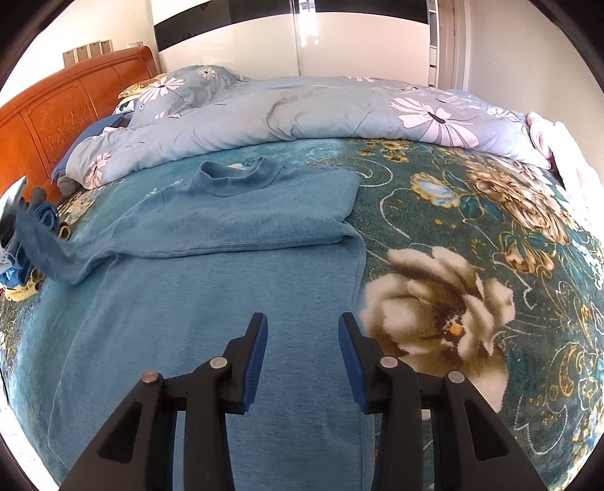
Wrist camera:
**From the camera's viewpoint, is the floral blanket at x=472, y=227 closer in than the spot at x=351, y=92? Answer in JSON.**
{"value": true}

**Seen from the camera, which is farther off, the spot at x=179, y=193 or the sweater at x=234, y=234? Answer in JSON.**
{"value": "spot at x=179, y=193"}

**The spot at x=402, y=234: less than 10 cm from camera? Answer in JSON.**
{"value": false}

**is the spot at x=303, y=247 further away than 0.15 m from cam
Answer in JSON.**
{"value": true}

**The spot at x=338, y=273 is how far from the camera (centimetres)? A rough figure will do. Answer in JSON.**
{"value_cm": 19}

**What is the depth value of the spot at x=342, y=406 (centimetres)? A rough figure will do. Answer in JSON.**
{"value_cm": 12}

